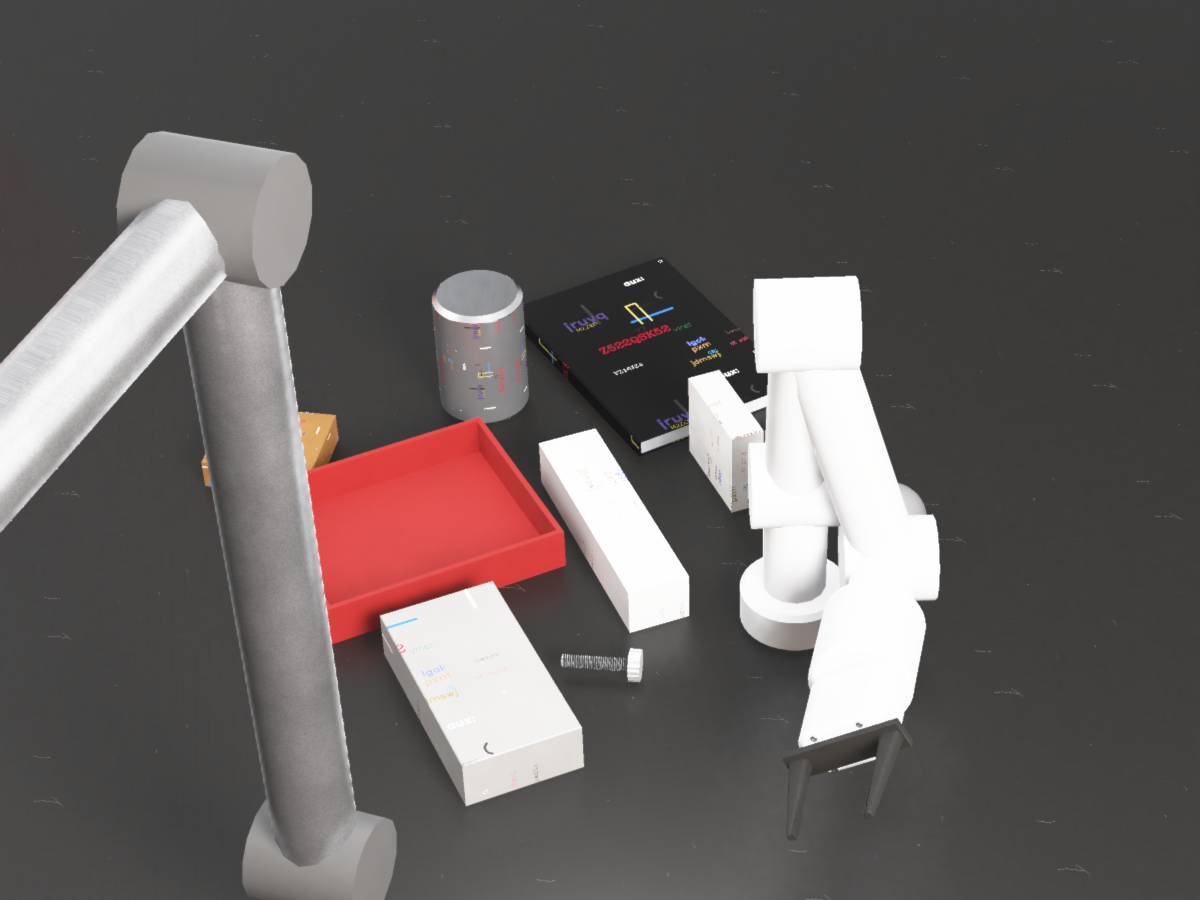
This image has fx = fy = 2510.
What's the actual width across the can?
[A] 0.07 m
[B] 0.03 m
A
The box at pixel [722, 436] is how far from the camera?
[A] 0.91 m
[B] 4.18 m
[C] 1.95 m
C
What is the length of the can at its widest or tallest, whichever is longer?
[A] 0.07 m
[B] 0.04 m
[C] 0.13 m
C
